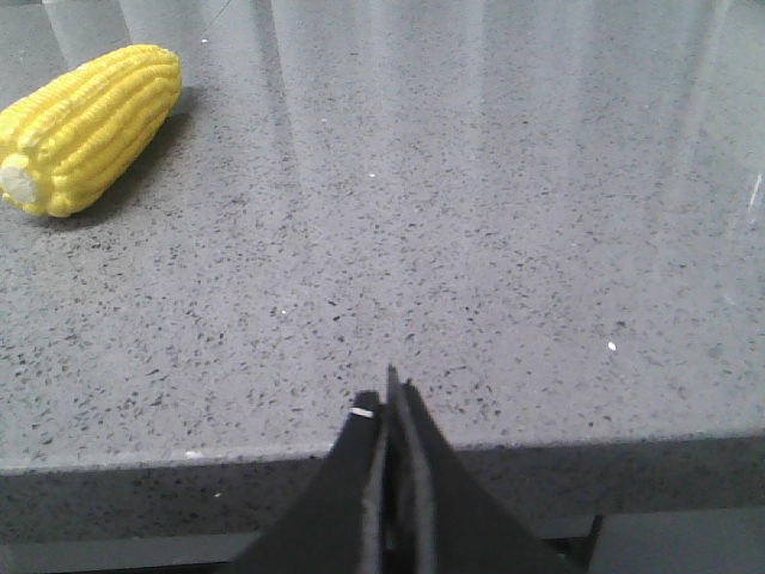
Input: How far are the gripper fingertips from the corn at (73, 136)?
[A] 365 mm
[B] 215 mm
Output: [B]
